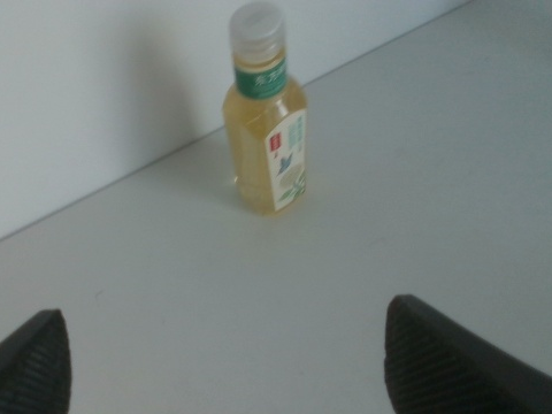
the pale-yellow tea bottle L/R ... Right.
the pale-yellow tea bottle distance along gripper axis ... 0.302m.
